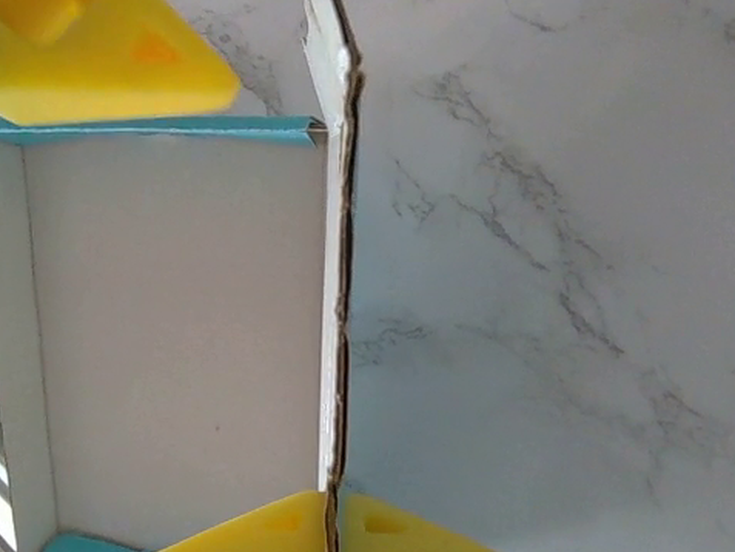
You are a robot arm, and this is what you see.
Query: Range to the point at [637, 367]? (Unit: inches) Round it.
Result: 9 inches from the camera.
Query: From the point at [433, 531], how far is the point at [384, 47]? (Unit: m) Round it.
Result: Best guess: 0.22 meters.
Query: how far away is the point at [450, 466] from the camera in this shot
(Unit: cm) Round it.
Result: It's about 25 centimeters away.
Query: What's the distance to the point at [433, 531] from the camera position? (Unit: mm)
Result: The camera is 77 millimeters from the point at [433, 531].
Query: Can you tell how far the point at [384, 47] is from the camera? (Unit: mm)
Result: That's 254 millimeters.
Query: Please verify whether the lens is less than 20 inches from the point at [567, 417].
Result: yep
